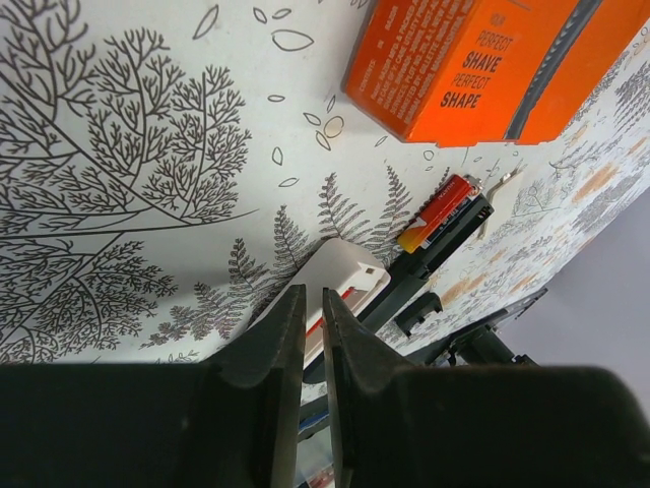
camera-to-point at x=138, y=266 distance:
11.2cm
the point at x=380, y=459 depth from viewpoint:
5.1cm
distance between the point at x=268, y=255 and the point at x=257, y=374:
7.7cm
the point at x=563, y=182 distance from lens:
30.9cm
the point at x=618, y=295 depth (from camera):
70.5cm
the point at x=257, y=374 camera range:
7.1cm
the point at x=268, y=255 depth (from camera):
14.5cm
